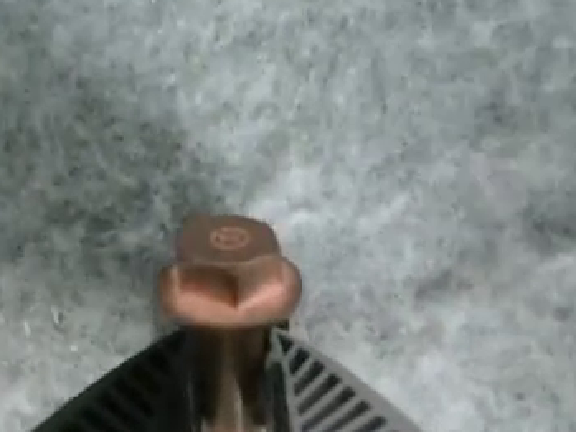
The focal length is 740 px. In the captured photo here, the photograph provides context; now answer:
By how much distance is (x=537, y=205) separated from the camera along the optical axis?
0.427ft

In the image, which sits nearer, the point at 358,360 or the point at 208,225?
the point at 208,225

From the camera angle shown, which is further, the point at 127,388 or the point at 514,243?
the point at 514,243

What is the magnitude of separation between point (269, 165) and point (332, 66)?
20 mm

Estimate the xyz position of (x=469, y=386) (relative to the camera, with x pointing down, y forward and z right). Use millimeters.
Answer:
(31, 136, 33)

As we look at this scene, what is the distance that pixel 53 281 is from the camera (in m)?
0.135

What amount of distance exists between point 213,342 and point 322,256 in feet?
0.095

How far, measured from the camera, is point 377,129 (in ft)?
0.420

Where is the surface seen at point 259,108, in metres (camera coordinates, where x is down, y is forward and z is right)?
(-0.018, 0.128, -0.005)

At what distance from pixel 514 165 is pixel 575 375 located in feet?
0.129

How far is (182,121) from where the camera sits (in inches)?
5.06

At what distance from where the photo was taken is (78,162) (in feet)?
0.428

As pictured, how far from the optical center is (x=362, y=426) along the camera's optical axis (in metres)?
0.098

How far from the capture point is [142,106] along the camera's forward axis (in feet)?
0.421

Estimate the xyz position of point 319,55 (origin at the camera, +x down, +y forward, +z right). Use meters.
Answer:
(-0.027, 0.126, 0.005)

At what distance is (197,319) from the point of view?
0.348 ft

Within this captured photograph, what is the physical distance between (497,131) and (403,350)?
0.137 feet

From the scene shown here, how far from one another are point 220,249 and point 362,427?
31 millimetres

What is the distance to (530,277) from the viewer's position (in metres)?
0.132

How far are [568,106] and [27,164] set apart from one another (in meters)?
0.093

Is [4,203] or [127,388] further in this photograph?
[4,203]
